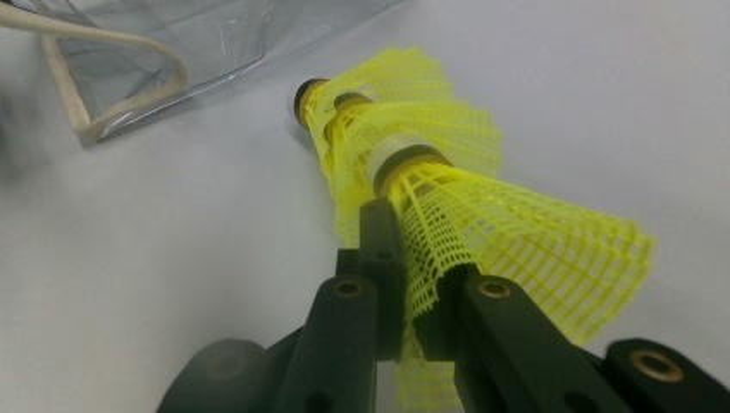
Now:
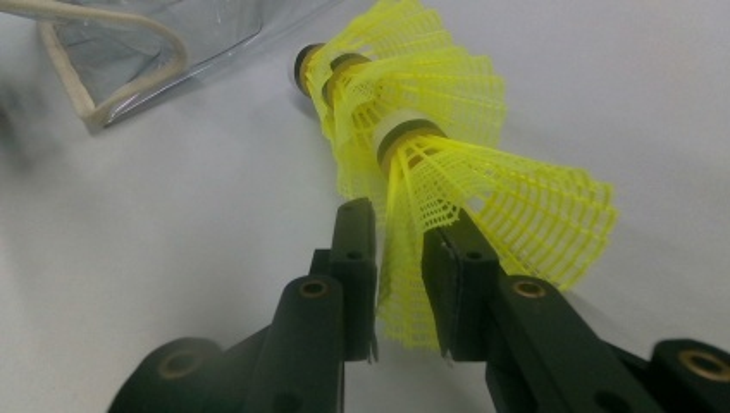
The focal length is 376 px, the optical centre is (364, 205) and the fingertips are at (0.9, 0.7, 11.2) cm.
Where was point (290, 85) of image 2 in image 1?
[288, 114]
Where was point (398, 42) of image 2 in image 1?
[399, 85]
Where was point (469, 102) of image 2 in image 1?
[466, 149]
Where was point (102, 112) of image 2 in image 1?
[97, 127]
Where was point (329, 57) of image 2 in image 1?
[332, 95]
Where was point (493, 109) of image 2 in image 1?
[489, 158]
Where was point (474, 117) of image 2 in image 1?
[468, 164]
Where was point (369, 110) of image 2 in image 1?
[369, 151]
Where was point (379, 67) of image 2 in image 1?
[383, 113]
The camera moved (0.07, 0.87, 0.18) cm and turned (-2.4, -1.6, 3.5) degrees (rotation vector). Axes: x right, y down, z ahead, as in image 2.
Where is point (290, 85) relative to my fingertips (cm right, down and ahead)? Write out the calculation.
In image 1: (288, 114)
Lens distortion: small, but the shift is too small to rely on once the turn is undone
Estimated depth ≈ 20.8 cm
Right of the camera = (x − centre x) × depth ÷ focal length = (290 − 364) × 20.8 ÷ 376 = -4.1 cm
Down from the camera = (y − centre y) × depth ÷ focal length = (85 − 205) × 20.8 ÷ 376 = -6.6 cm
From the fingertips = (right, down, depth) − fingertips = (-4.1, -6.6, 20.8) − (0.9, 0.7, 11.2) = (-5.0, -7.3, 9.6) cm
Is that point where the fingertips would close? no
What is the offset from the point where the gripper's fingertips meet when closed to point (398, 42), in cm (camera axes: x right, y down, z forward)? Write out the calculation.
In image 1: (399, 85)
Lens distortion: small
Without the rotation = (399, 85) rotated by (2.4, 1.6, -3.5) degrees = (402, 65)
Parallax in y = 65 − 42 = 23 px
Pixels from centre = 65 − 205 = -140 px
Depth = (focal length × move down − pixels from centre × move ahead) ÷ parallax = (376 × 0.87 − (-140) × 0.18) ÷ 23 = (327.12 − (-25.2)) ÷ 23 = 352.32 ÷ 23 = 15.3 cm
Right of the camera = (x − centre x) × depth ÷ focal length = (398 − 364) × 15.3 ÷ 376 = 1.4 cm
Down from the camera = (y − centre y) × depth ÷ focal length = (42 − 205) × 15.3 ÷ 376 = -6.6 cm
From the fingertips = (right, down, depth) − fingertips = (1.4, -6.6, 15.3) − (0.9, 0.7, 11.2) = (0.5, -7.3, 4.1) cm
Is that point where the fingertips would close? no
